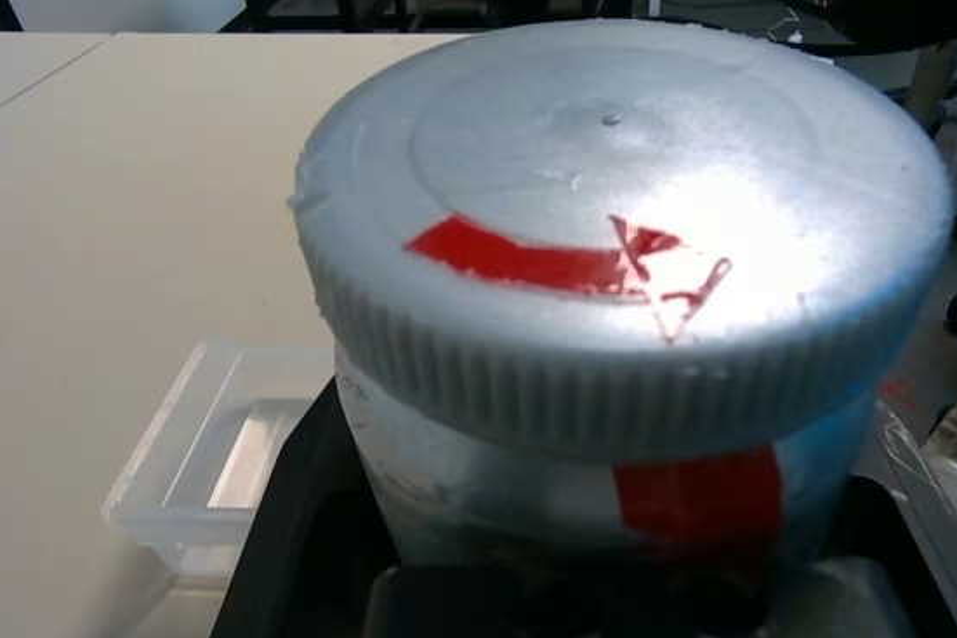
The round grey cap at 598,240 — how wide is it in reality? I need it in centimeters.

5.8 cm

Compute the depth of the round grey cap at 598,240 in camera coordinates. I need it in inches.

2.3 in

